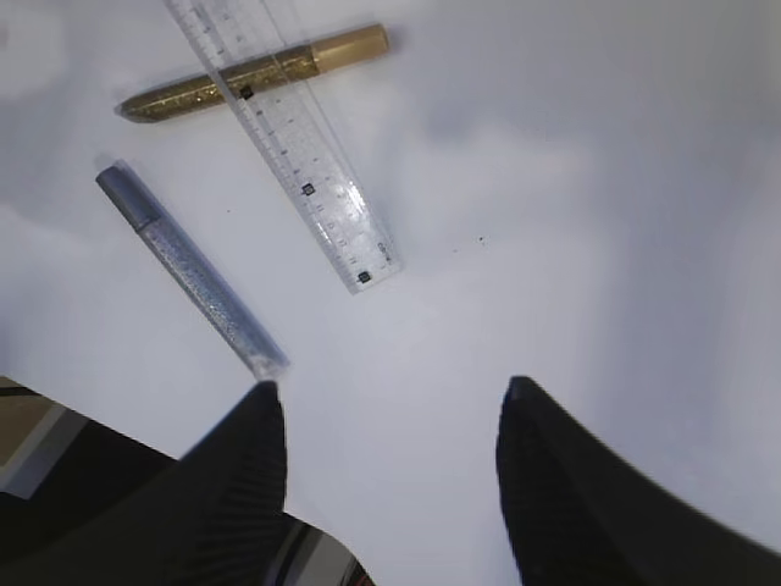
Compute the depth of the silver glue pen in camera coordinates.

The depth is 0.296 m.

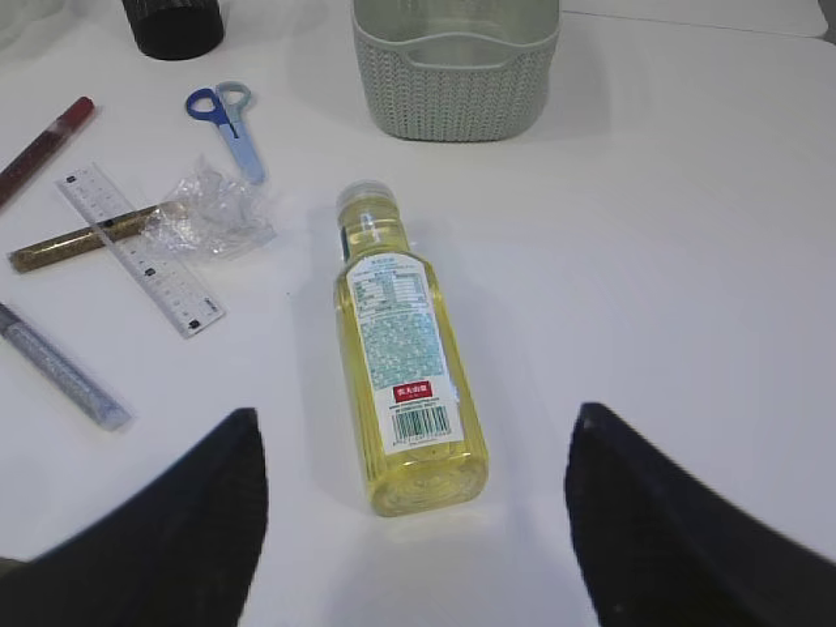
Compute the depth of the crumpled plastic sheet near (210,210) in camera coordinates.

The depth is 0.449 m.

